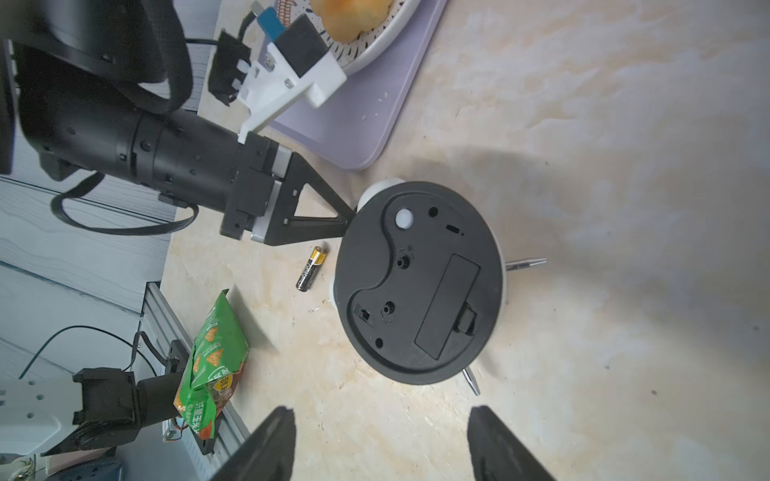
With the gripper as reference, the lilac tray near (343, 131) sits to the left.
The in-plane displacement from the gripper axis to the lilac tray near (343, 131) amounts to 41 millimetres left and 71 millimetres up.
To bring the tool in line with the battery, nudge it left.
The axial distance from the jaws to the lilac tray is 236 millimetres.
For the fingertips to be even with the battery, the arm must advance 184 millimetres.
